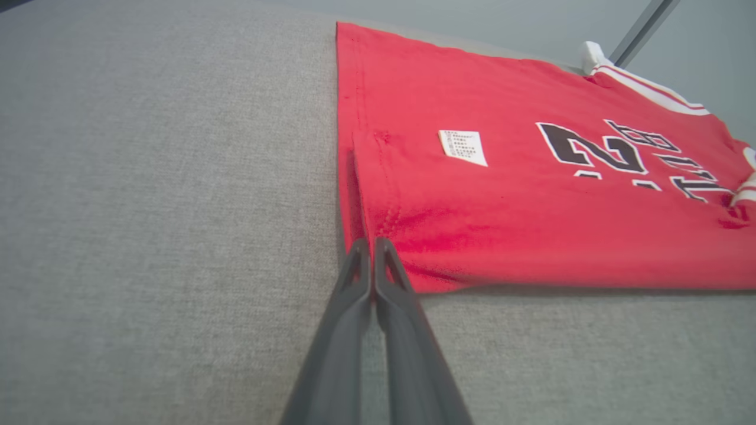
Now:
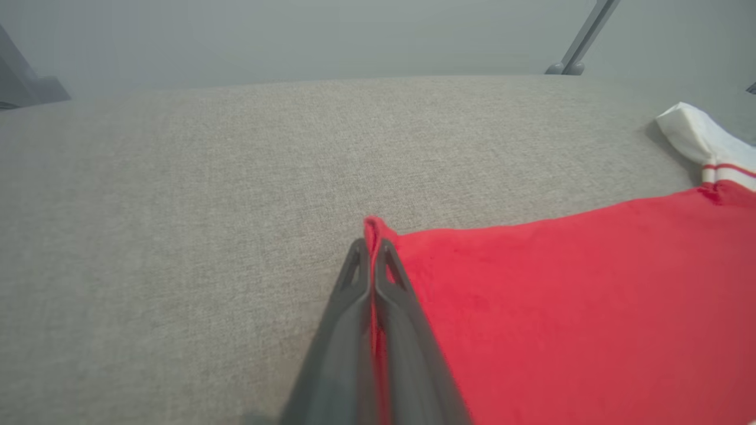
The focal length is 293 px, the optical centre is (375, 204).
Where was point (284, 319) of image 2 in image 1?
[305, 74]
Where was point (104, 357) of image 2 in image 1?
[210, 62]
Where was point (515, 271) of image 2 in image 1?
[449, 88]
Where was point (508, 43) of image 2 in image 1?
[541, 44]
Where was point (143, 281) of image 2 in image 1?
[236, 46]
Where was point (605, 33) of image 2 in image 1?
[639, 54]
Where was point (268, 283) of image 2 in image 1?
[301, 62]
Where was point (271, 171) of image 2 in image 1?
[318, 31]
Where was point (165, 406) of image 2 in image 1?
[235, 81]
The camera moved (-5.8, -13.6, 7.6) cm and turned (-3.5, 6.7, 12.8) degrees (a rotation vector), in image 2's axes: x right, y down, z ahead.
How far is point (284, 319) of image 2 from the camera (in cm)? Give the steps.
Match in image 1: (305, 74)
Lens distortion: small
Without the rotation = (305, 74) rotated by (3.5, -6.7, -12.8) degrees = (234, 70)
Parallax in y = 70 − 319 = -249 px
Pixels from centre = 70 − 204 = -134 px
Depth = (focal length × move down − pixels from centre × move ahead) / parallax = (293 × (-13.6) − (-134) × 7.6) / (-249) = (-3984.8 − (-1018.4)) / (-249) = -2966.4 / (-249) = 11.9 cm
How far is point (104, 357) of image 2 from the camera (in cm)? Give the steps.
Match in image 1: (210, 62)
Lens distortion: too large to triangulate
Depth ≈ 10.2 cm
